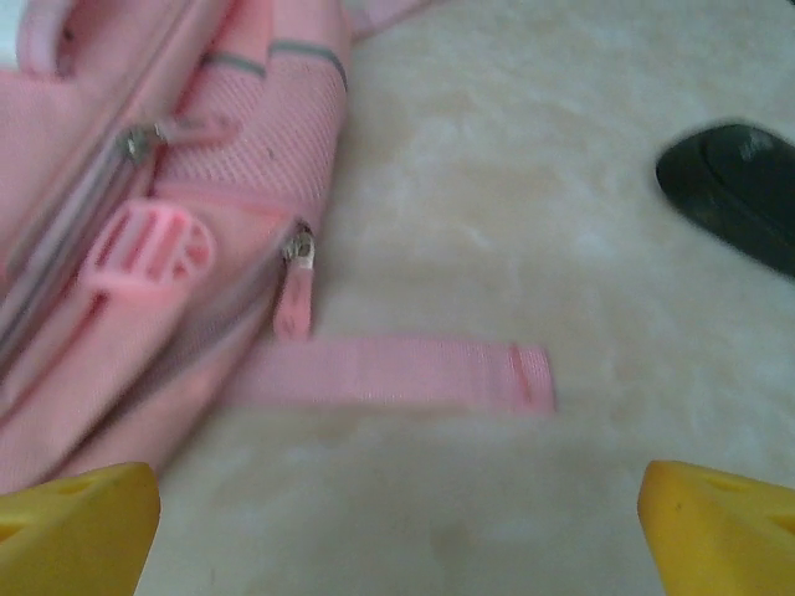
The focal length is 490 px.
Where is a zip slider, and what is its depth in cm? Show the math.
Pixel: (293, 309)
Edges: (291, 340), (297, 233)
Apparent size = √((297 - 291)² + (340 - 233)²) = 107 px
True size ≈ 4.1 cm
Distance from the camera = focal length · true size / apparent size = 490 · 4.1 / 107 = 18.8 cm
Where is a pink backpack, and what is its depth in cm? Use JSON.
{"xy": [169, 129], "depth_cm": 17.4}
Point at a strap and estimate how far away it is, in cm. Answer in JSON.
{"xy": [379, 371], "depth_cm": 17.8}
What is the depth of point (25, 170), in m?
0.149
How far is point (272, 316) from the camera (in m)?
0.188
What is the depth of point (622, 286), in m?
0.202
